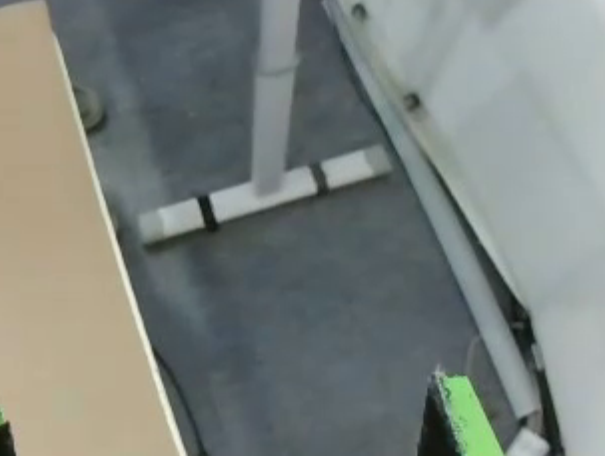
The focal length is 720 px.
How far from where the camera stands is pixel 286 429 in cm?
131.6

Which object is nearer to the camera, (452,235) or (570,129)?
(570,129)

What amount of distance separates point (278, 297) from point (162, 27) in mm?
702

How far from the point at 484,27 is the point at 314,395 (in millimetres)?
737

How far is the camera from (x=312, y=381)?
1357mm

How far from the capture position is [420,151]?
1.55 meters

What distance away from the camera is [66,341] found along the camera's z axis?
1.289ft

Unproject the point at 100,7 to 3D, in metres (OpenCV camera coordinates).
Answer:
(-0.481, -0.537, 1.648)

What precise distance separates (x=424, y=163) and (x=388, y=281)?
276 mm

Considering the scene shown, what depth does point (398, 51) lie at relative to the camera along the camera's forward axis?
1.53 m

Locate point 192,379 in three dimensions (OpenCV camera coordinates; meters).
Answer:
(-0.207, 0.286, 1.342)

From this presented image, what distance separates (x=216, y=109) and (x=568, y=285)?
82.2 centimetres

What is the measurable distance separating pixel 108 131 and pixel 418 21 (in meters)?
0.69

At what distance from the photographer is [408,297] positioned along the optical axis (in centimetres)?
144.0

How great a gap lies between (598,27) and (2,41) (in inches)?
30.74

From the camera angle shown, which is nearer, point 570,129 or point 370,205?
point 570,129

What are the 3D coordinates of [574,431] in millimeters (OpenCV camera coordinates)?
(509, 371, 1247)

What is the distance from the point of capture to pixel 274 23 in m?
0.95

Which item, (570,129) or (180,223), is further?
(180,223)

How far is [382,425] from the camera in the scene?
1.33m

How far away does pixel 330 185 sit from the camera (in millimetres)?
1504
